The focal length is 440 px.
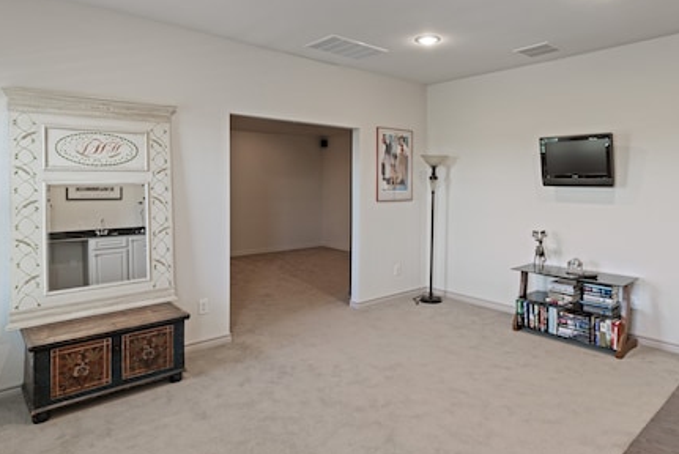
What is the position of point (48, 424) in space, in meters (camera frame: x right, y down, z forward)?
(-1.71, 1.15, 2.83)

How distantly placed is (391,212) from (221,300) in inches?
88.0

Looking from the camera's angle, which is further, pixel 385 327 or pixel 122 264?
pixel 385 327

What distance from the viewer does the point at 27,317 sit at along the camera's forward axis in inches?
121

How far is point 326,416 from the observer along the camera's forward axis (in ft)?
9.27

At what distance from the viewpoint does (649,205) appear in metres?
3.69

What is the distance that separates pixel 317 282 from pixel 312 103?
9.22 ft

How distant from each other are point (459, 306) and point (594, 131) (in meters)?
2.39

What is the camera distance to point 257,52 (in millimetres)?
4007

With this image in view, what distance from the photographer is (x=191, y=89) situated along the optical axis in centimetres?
368

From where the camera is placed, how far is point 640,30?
10.9 feet

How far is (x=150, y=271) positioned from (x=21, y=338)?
859mm

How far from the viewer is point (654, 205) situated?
3656 millimetres

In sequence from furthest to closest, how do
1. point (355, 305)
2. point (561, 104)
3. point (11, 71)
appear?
point (355, 305) > point (561, 104) > point (11, 71)

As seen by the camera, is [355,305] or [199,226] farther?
[355,305]

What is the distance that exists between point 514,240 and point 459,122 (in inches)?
61.1

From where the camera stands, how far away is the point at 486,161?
16.2ft

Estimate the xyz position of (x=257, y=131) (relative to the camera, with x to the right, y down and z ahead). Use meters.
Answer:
(-1.59, -1.89, 8.65)

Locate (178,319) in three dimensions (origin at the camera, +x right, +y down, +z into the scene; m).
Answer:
(-1.13, 0.64, 3.27)

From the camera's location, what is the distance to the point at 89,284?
3300 mm

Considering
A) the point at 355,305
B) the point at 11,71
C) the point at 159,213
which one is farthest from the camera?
the point at 355,305

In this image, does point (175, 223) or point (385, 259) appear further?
point (385, 259)

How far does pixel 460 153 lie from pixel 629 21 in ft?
7.57
